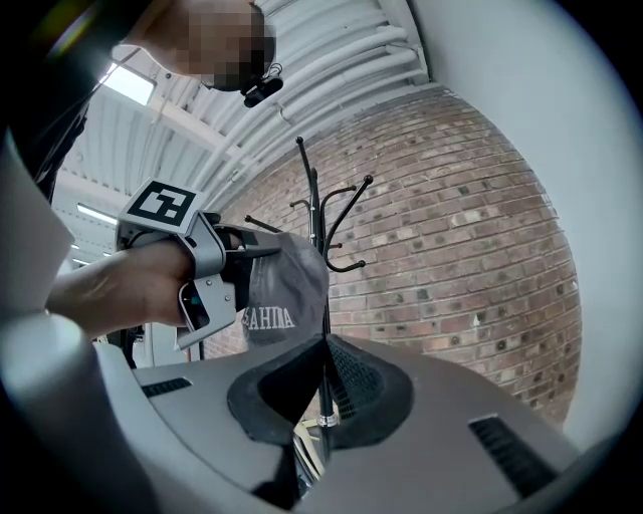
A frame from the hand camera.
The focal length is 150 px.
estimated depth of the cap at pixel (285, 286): 198 mm.
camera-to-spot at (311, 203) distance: 444 mm.
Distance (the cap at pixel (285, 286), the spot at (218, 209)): 2231 mm.
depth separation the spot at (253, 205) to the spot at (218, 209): 572 mm.
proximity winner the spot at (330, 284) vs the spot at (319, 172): The spot at (330, 284).
